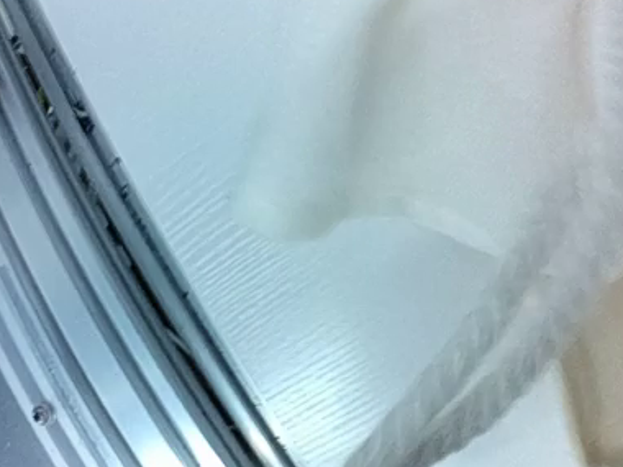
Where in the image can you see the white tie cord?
[458, 395]

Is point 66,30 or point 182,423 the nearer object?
point 182,423

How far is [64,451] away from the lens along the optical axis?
0.863 ft

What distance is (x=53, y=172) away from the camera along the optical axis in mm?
276

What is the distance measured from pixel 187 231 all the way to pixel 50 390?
0.11m

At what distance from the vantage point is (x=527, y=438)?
0.778 feet

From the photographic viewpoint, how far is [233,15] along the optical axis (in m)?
0.28

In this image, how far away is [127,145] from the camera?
28.0 cm

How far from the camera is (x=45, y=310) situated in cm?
27.2

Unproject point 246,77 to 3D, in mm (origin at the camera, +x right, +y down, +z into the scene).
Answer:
(-32, -77, 271)

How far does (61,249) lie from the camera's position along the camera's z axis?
0.27m

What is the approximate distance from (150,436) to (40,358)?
74mm

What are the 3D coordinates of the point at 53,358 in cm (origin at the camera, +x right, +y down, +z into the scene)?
(-13.5, 6.4, 26.8)

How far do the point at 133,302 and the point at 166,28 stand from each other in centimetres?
14.4

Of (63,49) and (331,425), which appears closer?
(331,425)

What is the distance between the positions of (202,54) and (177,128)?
0.04 m

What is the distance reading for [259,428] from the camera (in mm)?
257
